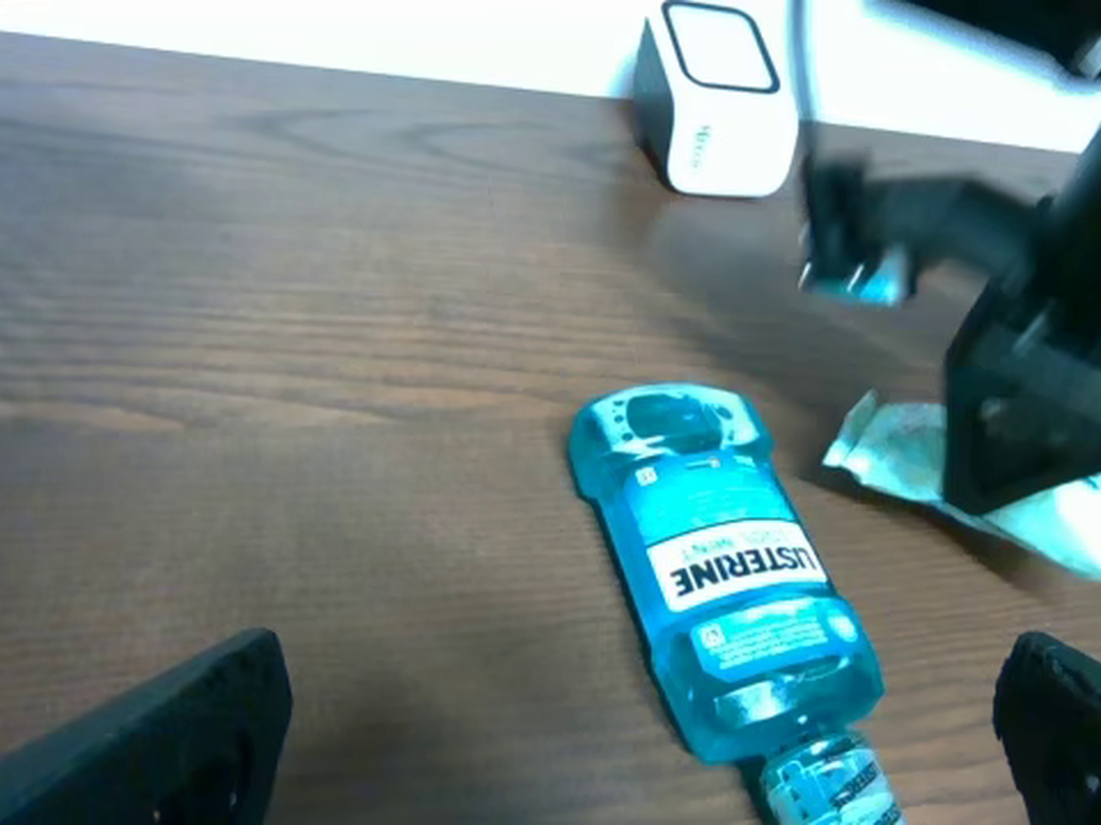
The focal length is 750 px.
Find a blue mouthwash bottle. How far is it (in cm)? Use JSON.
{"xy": [762, 656], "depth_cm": 21.2}
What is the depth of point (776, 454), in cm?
33.1
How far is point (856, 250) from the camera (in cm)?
24.4
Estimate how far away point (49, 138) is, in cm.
38.6
